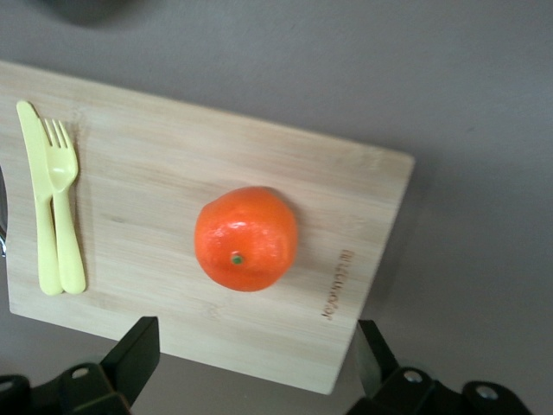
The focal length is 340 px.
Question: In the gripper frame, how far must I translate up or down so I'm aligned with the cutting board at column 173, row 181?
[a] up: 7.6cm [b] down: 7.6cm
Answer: a

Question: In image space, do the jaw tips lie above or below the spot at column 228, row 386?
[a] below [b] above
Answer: b

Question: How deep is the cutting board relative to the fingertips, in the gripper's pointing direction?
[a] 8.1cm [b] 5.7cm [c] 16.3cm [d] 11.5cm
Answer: d

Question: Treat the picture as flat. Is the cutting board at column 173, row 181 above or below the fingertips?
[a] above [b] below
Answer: a

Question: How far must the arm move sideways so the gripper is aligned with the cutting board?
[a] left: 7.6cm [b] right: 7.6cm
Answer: a

